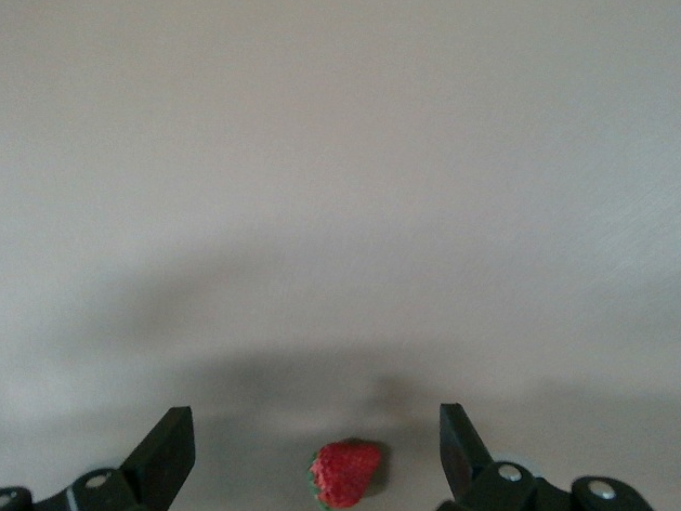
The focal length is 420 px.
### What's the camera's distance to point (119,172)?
28.8 cm

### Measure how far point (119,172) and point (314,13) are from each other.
16.7 cm

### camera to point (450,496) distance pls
19.8 cm

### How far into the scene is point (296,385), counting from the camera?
23.0 cm

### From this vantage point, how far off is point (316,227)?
23.7 cm

